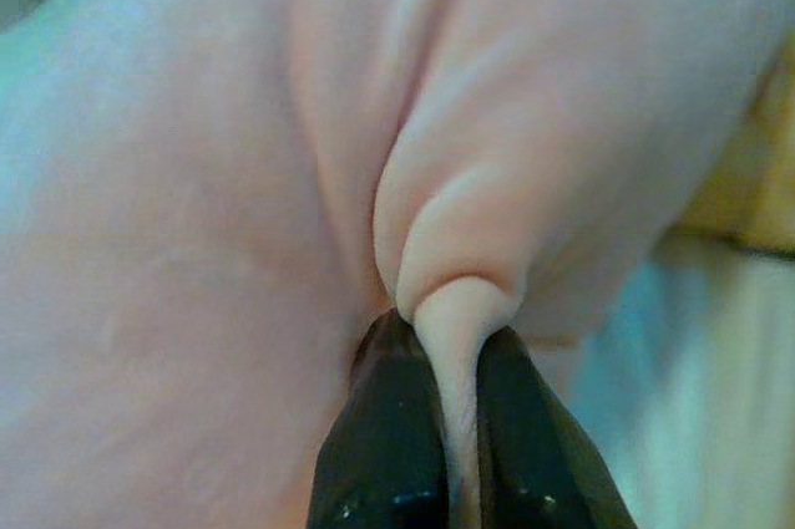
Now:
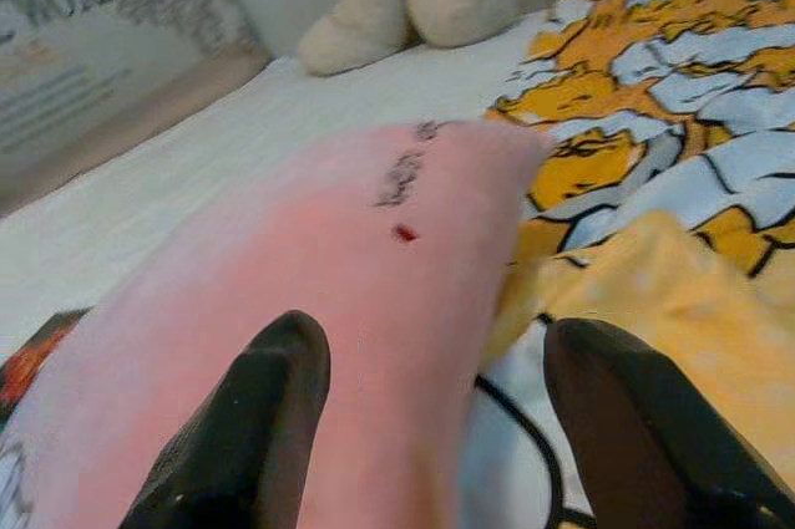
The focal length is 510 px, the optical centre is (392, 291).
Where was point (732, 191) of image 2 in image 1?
out of view
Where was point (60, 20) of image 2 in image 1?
out of view
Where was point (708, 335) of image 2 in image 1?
out of view
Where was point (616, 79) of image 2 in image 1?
out of view
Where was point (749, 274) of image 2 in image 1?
out of view
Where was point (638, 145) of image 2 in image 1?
out of view
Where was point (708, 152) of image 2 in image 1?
out of view
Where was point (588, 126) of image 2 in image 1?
out of view
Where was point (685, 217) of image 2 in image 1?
out of view
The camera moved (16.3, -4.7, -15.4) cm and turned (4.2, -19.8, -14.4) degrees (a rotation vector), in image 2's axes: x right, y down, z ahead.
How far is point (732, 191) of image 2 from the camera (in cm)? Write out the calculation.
Match in image 1: out of view, so can't triangulate
Estimated depth ~ 35.2 cm
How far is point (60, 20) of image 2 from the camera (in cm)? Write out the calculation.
Match in image 1: out of view, so can't triangulate
Estimated depth ~ 97.8 cm
